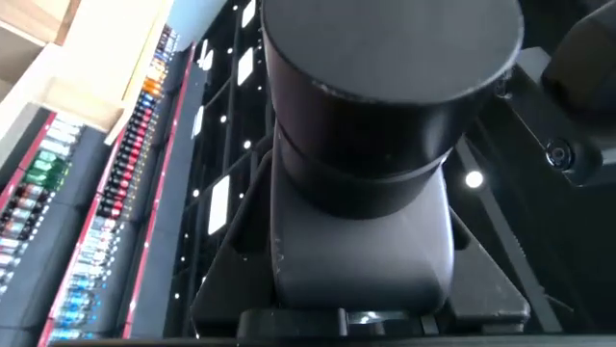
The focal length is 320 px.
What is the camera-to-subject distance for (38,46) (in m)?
0.64

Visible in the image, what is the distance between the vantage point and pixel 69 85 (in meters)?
0.74

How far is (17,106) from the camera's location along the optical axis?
0.51m

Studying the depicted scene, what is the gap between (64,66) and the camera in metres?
0.71

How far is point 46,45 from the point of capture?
0.61 m

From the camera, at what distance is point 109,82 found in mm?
877

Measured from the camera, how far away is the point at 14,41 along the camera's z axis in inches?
25.12
